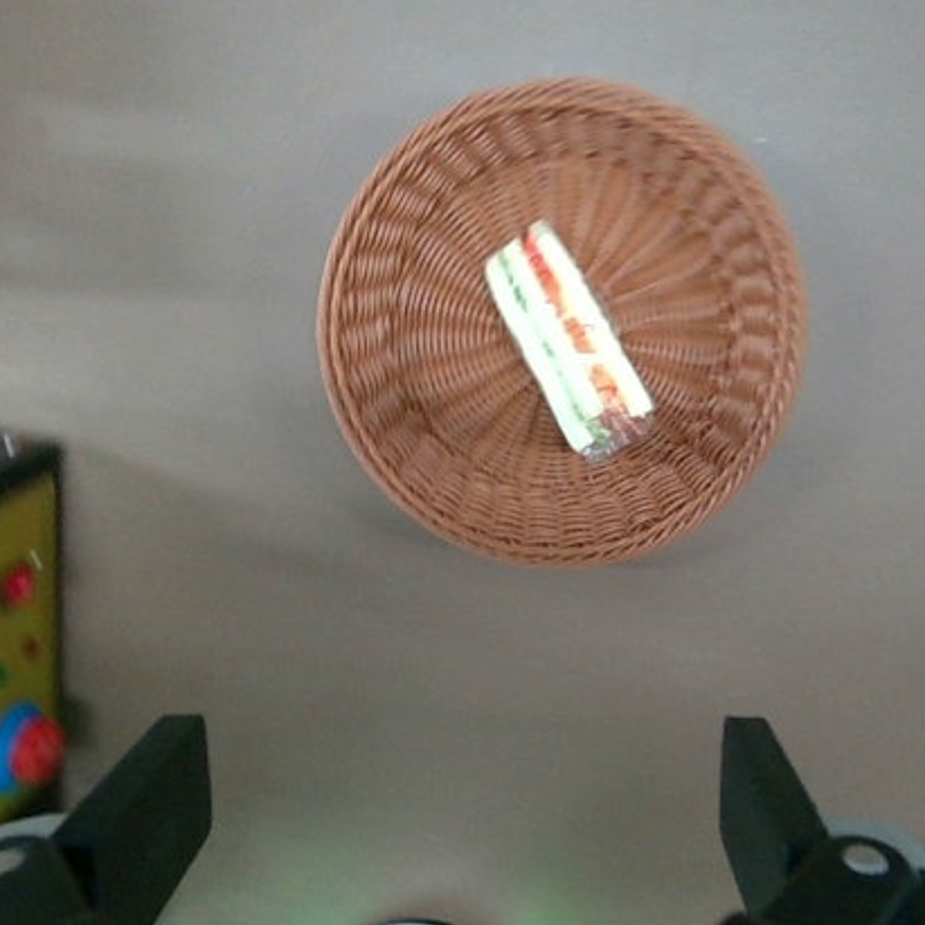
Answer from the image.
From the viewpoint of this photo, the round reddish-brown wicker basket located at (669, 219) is 54.9 centimetres away.
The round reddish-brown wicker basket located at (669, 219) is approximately 29.2 centimetres in width.
